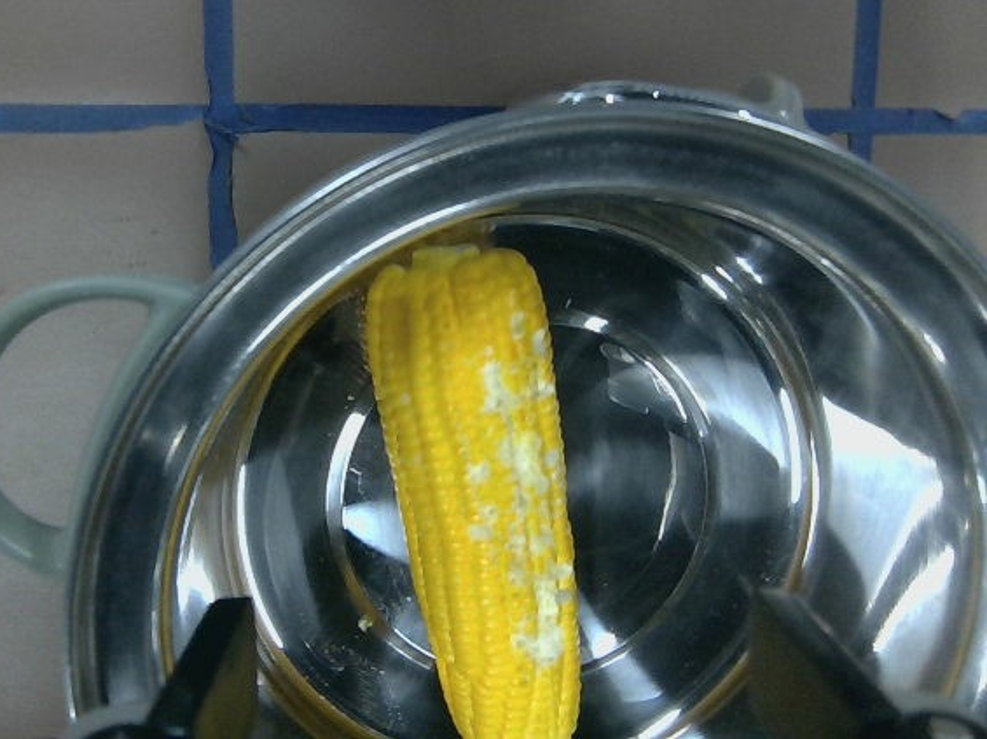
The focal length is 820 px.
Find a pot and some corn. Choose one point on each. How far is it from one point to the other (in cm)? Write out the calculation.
Pot: pixel (767, 315), depth ≈ 25.2 cm
Corn: pixel (456, 324), depth ≈ 21.2 cm
Difference across the image ≈ 9.7 cm
Depth difference = 25.2 - 21.2 = 4.0 cm
Distance = sqrt(difference across the image^2 + depth difference^2) = sqrt(9.7^2 + 4.0^2) = 10.5 cm
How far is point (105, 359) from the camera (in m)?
0.295
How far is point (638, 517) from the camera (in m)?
0.293
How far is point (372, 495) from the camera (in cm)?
27.4
